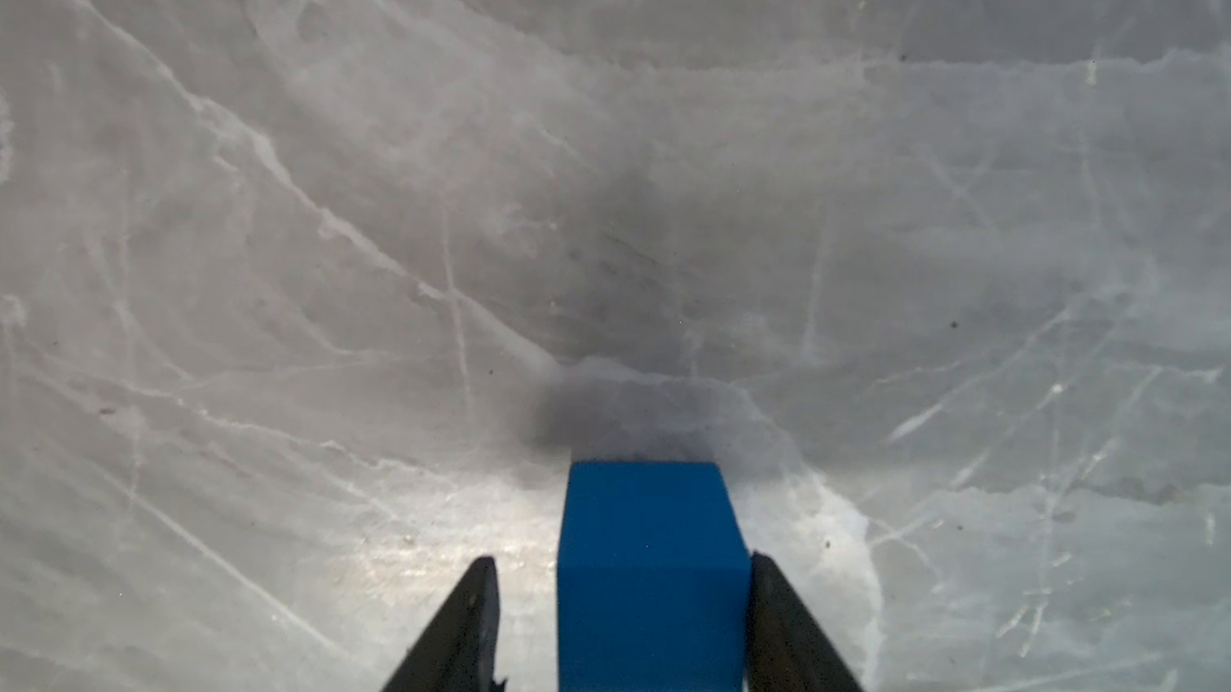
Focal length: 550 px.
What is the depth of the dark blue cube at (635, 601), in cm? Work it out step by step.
Physical size ≈ 2.8 cm
Endpoints: (557, 601), (746, 602)
Apparent size = √((746 − 557)² + (602 − 601)²) = 189 px
Distance from the camera = focal length × physical size ÷ apparent size = 550 × 2.8 ÷ 189 = 8.1 cm
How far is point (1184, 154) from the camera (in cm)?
10.0
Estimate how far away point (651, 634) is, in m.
0.082
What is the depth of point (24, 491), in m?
0.112
